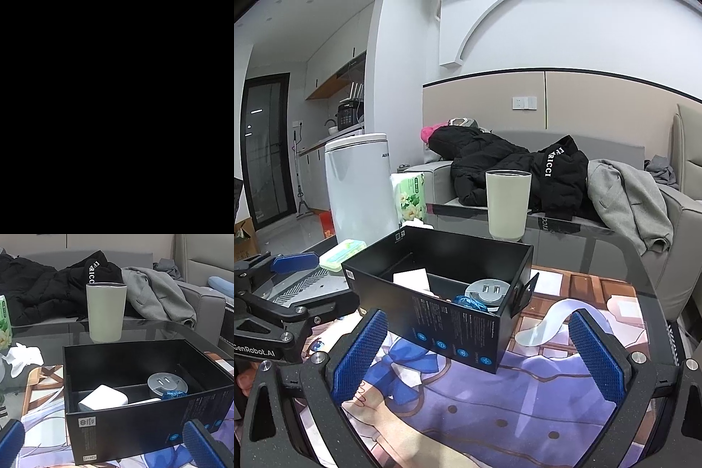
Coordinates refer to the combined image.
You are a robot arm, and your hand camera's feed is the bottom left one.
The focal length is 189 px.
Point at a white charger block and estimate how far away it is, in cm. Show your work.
Pixel: (104, 399)
Endpoints: (82, 399), (124, 394)
Apparent size = sqrt((124 - 82)^2 + (399 - 394)^2) = 42 px
Real size: about 4.8 cm
Distance = focal length * real size / apparent size = 189 * 4.8 / 42 = 21.6 cm
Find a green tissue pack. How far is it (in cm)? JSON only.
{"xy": [1, 321], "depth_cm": 35.3}
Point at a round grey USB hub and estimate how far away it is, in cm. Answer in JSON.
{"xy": [167, 382], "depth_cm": 25.4}
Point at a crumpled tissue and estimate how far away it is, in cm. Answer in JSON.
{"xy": [23, 357], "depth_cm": 33.0}
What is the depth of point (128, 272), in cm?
83.3
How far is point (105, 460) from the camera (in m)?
0.167
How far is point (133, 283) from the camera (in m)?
0.815
